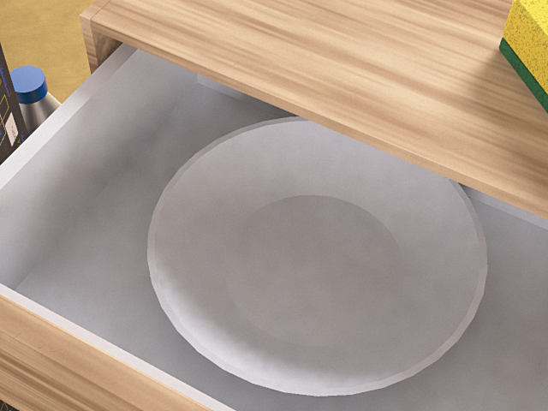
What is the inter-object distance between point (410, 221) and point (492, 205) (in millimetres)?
46

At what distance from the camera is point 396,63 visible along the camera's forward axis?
34.9 centimetres

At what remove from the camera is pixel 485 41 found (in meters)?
0.36

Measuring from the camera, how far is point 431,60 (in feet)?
1.15

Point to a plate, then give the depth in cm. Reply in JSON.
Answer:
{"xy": [315, 259], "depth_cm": 38.0}

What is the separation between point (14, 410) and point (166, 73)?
0.36 metres

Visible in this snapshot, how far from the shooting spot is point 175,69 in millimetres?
422

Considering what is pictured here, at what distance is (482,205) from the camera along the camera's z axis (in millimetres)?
405

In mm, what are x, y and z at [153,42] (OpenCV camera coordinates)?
(-50, -67, 354)

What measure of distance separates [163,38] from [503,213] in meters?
0.18

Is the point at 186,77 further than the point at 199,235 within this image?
Yes

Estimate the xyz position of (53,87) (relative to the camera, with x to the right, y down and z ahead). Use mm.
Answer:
(-527, -281, 2048)

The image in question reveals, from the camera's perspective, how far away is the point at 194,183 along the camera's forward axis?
38.4 cm

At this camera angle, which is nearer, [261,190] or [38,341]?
[38,341]

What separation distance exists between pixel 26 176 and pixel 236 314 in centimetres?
10.3

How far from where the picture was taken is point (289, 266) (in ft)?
1.24

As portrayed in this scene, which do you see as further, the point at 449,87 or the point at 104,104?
the point at 104,104

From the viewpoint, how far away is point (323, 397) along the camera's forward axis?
0.34 meters
